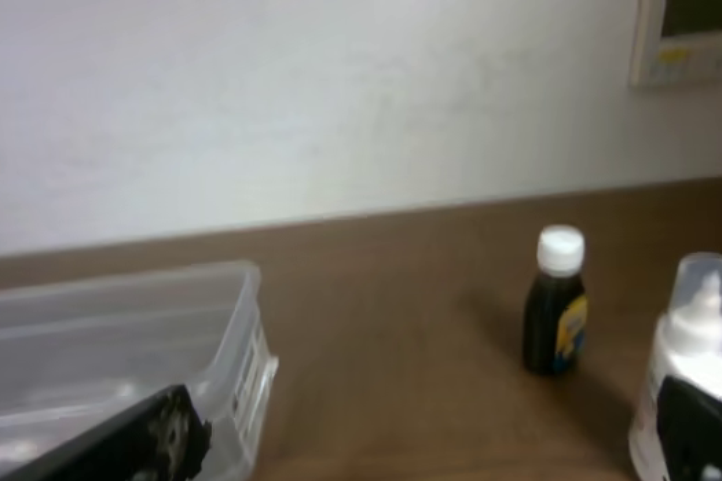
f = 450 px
Q: Tell me whether the white spray bottle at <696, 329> is left or right of the end effector.
A: Right
Q: quick check: the white cap at <563, 242> left or right of the tool tip
A: Right
Q: What's the approach distance from the fingertips to the white spray bottle, in inches?
A: Around 4.2in
Q: What depth does the camera see the white cap at <563, 242> at, in inches?
A: Around 11.8in
